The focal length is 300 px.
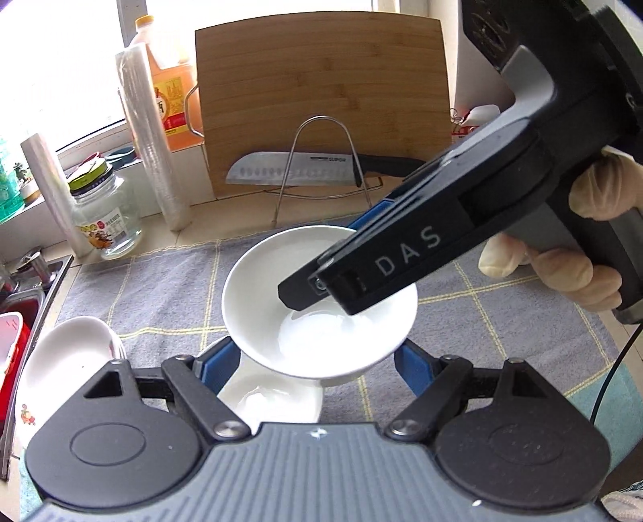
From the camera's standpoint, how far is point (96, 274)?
1.259ft

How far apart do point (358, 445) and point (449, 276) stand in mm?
316

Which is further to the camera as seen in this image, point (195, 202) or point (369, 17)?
point (195, 202)

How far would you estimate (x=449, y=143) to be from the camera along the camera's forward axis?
1.279 feet

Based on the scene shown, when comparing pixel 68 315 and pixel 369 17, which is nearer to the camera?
pixel 369 17

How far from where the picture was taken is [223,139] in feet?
1.185

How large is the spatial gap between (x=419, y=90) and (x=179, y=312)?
0.433 m

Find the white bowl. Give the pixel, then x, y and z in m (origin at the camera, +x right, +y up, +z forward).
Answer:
(317, 321), at (-0.001, -0.029, 0.170)

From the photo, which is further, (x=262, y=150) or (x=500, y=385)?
(x=262, y=150)

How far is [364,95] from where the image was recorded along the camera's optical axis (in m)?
0.353

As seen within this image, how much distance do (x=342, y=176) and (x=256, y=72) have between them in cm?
18.6

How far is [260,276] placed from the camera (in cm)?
17.7

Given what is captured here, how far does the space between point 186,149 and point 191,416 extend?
0.462 m

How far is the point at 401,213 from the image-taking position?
0.079 meters

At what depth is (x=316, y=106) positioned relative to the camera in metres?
0.354

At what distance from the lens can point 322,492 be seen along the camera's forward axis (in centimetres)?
3.9

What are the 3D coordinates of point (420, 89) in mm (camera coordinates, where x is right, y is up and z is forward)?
(145, 257, 352)

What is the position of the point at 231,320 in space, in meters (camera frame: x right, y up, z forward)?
(-0.044, -0.025, 0.145)
